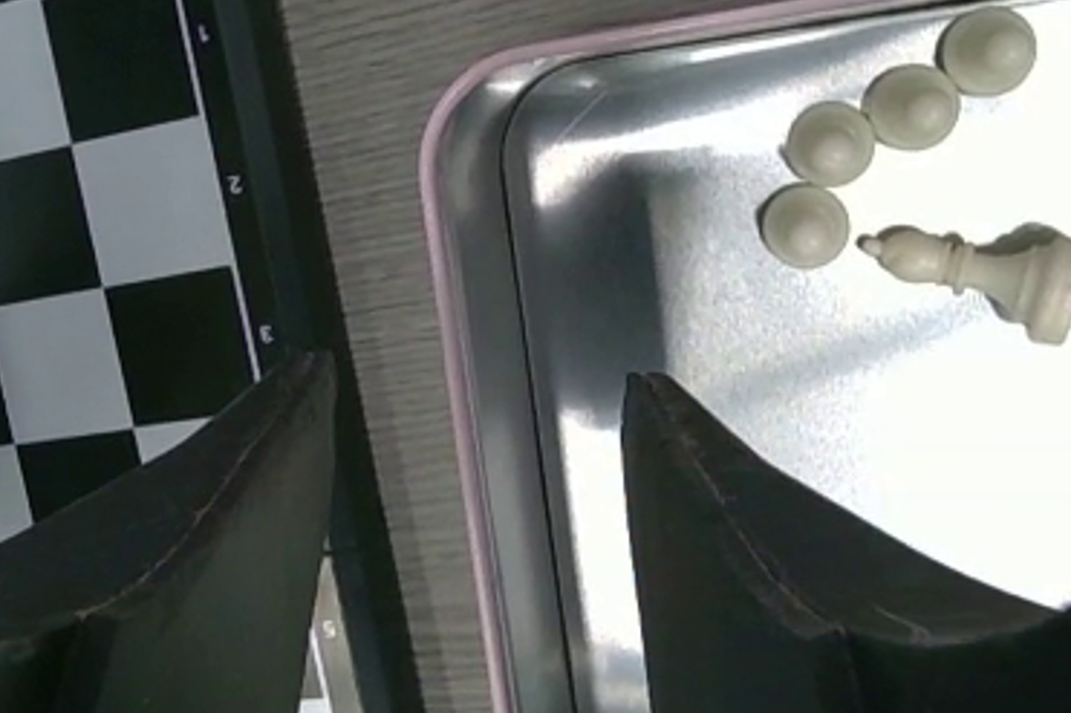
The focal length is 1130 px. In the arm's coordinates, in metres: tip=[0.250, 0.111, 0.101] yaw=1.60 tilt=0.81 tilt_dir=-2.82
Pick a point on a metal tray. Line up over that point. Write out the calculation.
Metal tray: at (596, 171)
Going straight down, the gripper lands at: (602, 307)
Gap right in the picture ≈ -0.002 m
Gap up in the picture ≈ 0.027 m
Picture right, in the arm's axes = (cos(yaw), sin(yaw)) = (cos(1.60), sin(1.60)) = (-0.029, 1.000)
Picture up, in the arm's axes = (-sin(yaw), cos(yaw)) = (-1.000, -0.029)
Move = gap right × picture right + gap up × picture up = -0.002 × (-0.029, 1.000) + 0.027 × (-1.000, -0.029) = (-0.027, -0.003) m
Target = tip + move = (0.250, 0.111) + (-0.027, -0.003) = (0.223, 0.108) m
Length of the move = √((-0.027)² + (-0.003)²) = 0.027 m
Lined up before moving (within 0.02 m)? 0.027 ≥ 0.02, so no
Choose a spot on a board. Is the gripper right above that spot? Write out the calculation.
Board: at (38, 243)
Going straight down, the gripper lands at: (602, 307)
Gap right in the picture ≈ -0.122 m
Gap up in the picture ≈ 0.010 m
Picture right, in the arm's axes = (cos(yaw), sin(yaw)) = (cos(1.60), sin(1.60)) = (-0.029, 1.000)
Picture up, in the arm's axes = (-sin(yaw), cos(yaw)) = (-1.000, -0.029)
Move = gap right × picture right + gap up × picture up = -0.122 × (-0.029, 1.000) + 0.010 × (-1.000, -0.029) = (-0.006, -0.122) m
Target = tip + move = (0.250, 0.111) + (-0.006, -0.122) = (0.244, -0.011) m
Length of the move = √((-0.006)² + (-0.122)²) = 0.122 m
Lined up (within 0.02 m)? 0.122 ≥ 0.02, so no
